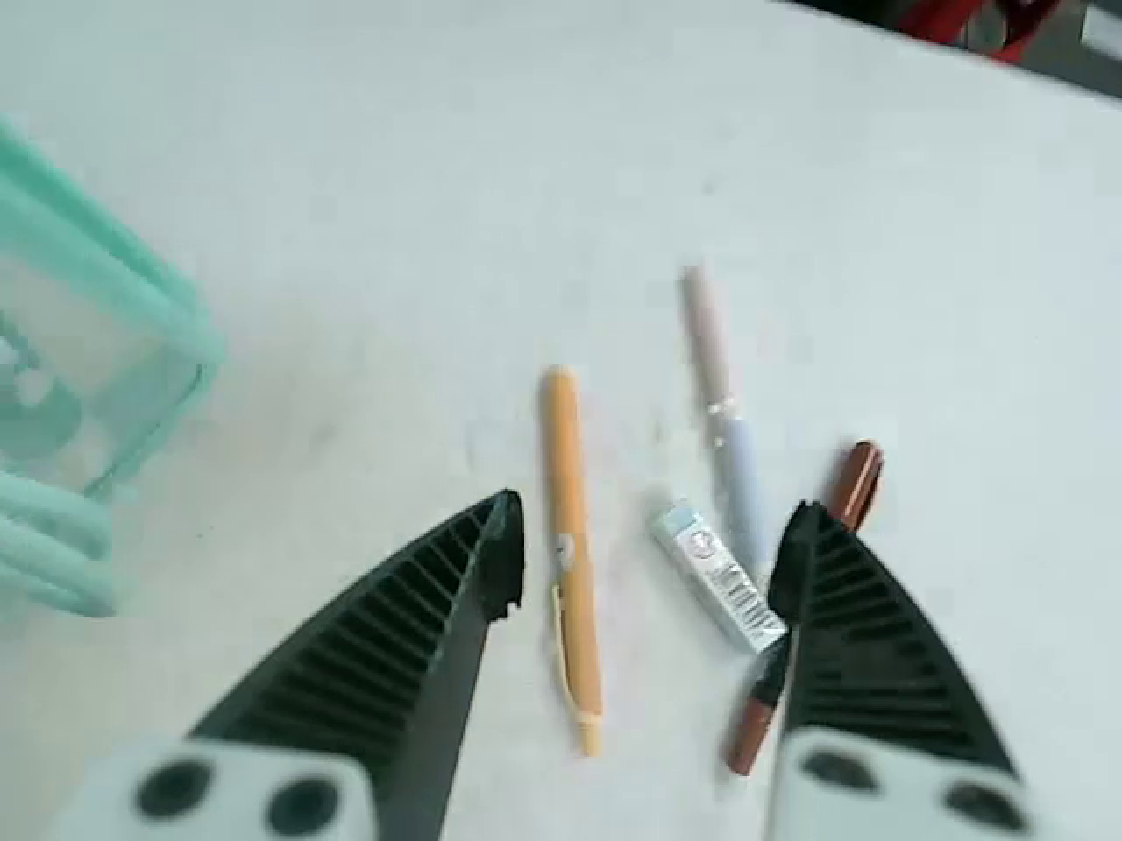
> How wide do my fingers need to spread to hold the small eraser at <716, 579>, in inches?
0.8 in
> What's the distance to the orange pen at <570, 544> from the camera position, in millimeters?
301 mm
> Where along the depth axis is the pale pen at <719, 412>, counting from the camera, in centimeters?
33.5 cm
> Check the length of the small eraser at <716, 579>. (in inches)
2.7 in
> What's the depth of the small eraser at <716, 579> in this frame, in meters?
0.298 m
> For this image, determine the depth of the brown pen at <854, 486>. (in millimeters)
329 mm
